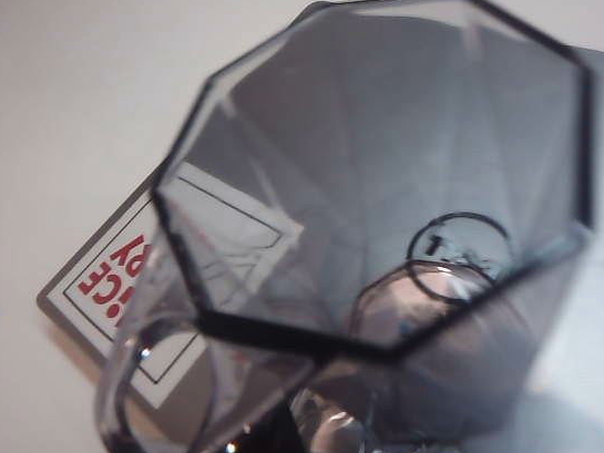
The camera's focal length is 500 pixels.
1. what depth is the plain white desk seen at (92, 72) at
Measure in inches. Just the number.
15.1
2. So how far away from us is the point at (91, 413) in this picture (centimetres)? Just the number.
22.3
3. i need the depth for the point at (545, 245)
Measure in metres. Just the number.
0.174
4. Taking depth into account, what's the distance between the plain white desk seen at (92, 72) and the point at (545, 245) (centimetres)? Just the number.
34.2
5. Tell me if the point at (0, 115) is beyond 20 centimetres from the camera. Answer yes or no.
yes
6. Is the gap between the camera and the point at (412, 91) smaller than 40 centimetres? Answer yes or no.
yes
